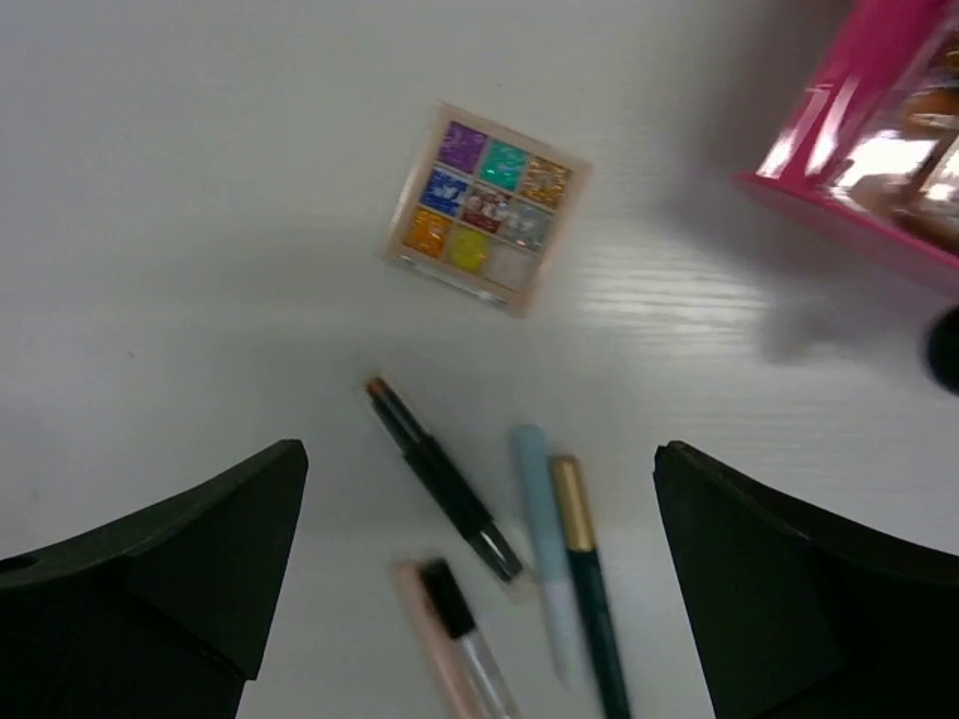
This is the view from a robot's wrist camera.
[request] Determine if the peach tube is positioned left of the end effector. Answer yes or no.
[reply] Yes.
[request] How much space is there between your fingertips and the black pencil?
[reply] Roughly 117 mm.
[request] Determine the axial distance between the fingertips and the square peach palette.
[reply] Roughly 137 mm.
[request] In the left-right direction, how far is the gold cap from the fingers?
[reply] 39 mm right.
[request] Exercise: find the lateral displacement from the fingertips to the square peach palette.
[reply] 1 mm right.
